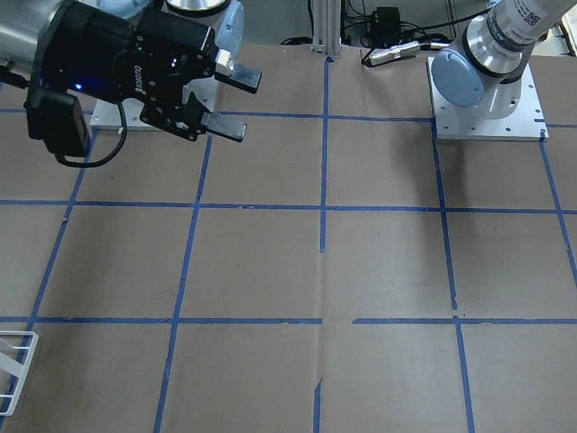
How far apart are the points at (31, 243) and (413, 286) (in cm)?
70.9
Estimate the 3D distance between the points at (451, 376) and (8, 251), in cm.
82.9
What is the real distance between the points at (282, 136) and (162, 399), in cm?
57.4
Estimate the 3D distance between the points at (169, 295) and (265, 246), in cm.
19.1
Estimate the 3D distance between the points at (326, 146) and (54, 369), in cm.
64.4
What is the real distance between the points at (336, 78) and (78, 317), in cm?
74.5
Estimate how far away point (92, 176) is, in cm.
98.6
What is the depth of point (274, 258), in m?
0.910
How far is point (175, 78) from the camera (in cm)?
42.5
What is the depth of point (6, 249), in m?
0.897
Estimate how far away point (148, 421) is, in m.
0.757
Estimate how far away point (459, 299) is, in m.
0.886
